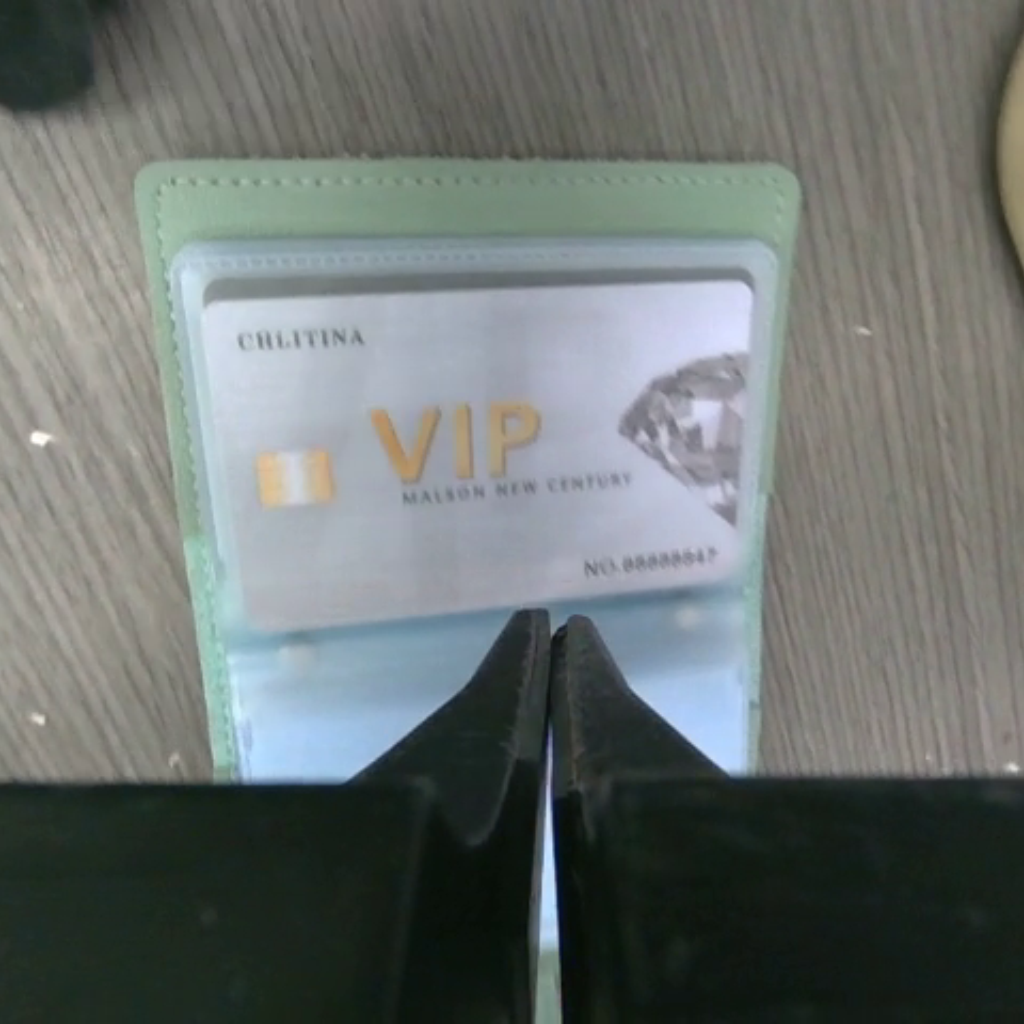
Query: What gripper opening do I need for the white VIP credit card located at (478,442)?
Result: 5.4 centimeters
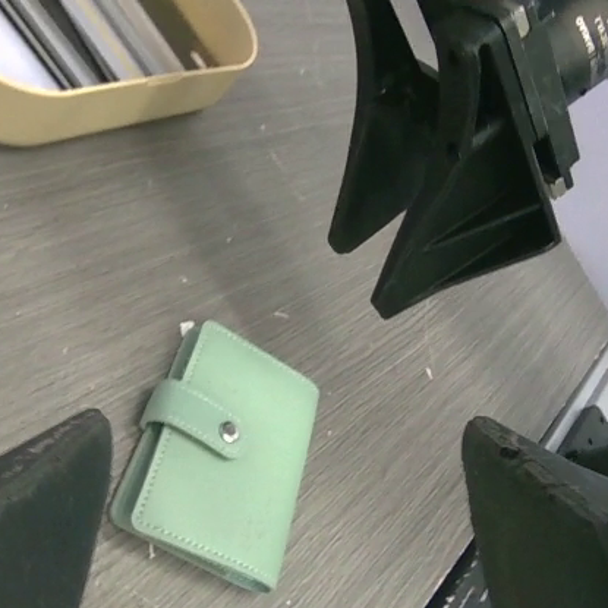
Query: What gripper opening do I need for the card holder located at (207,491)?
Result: 7.6 centimeters
